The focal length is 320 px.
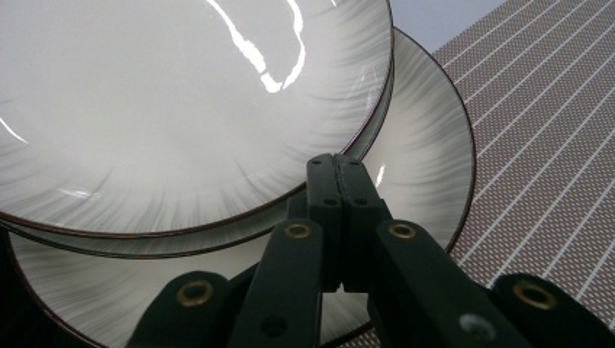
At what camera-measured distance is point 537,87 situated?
0.181 metres

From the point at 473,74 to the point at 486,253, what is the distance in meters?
0.110

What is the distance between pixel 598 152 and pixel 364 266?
15.8 centimetres

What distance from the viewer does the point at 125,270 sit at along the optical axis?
0.342 feet

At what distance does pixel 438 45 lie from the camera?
0.657 ft

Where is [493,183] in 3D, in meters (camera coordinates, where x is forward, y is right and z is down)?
(0.148, 0.088, 0.005)

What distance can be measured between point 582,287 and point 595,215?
0.037m

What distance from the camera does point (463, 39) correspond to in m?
0.204

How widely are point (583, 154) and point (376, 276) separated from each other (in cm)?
15.4

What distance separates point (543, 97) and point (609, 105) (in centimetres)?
3.5

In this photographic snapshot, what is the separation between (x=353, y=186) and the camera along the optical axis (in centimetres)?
8.5

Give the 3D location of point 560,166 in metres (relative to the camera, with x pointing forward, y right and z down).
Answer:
(0.154, 0.125, -0.004)

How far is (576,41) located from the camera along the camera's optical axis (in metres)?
0.204

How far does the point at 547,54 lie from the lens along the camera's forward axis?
19.7 centimetres

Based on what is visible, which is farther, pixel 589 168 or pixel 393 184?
pixel 589 168

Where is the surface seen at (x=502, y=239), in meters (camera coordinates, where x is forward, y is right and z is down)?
(0.134, 0.084, 0.028)

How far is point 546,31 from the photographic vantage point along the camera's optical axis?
20.9 centimetres

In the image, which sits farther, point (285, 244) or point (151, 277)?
point (151, 277)

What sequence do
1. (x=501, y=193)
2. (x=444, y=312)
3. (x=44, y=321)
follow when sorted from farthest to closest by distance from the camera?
(x=501, y=193) → (x=44, y=321) → (x=444, y=312)

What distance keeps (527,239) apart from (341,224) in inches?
4.06

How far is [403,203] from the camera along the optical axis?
122 mm

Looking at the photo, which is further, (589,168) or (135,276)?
(589,168)

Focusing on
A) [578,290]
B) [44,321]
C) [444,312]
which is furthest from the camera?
[578,290]
